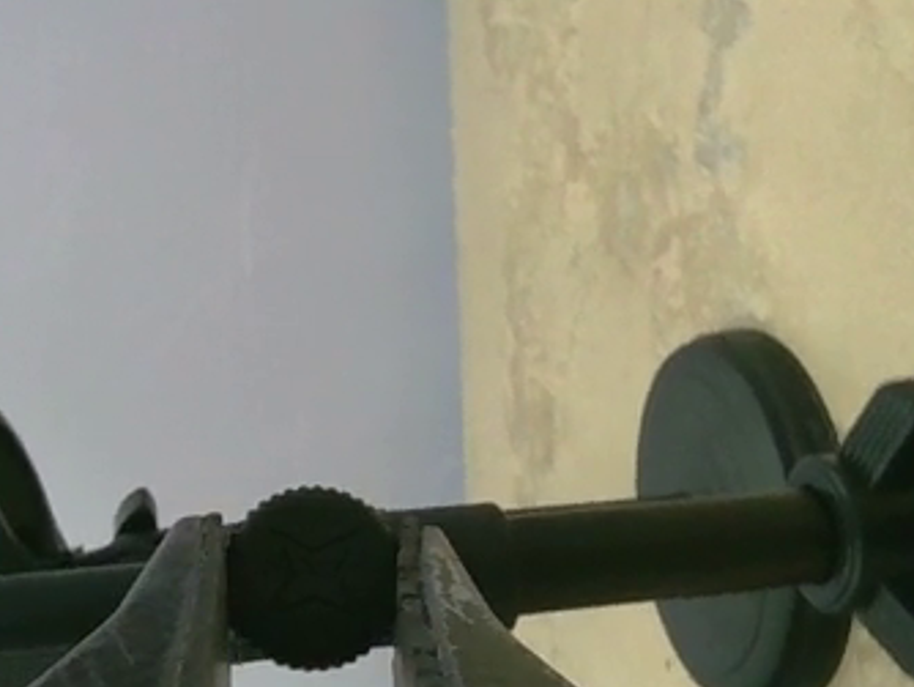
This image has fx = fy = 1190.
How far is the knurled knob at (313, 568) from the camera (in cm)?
13.6
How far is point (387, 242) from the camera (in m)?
0.765
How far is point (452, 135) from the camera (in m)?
0.687
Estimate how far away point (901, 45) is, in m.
0.261
